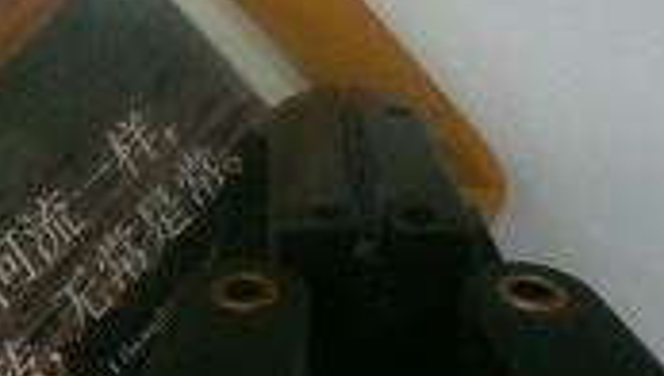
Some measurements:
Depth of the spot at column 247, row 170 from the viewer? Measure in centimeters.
9.8 cm.
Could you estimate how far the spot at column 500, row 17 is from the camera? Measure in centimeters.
15.8 cm.
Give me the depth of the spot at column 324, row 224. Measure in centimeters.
7.7 cm.
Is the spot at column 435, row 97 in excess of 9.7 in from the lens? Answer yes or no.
No.
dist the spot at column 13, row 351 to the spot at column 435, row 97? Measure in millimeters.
75 mm.
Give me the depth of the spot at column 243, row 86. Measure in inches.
4.9 in.
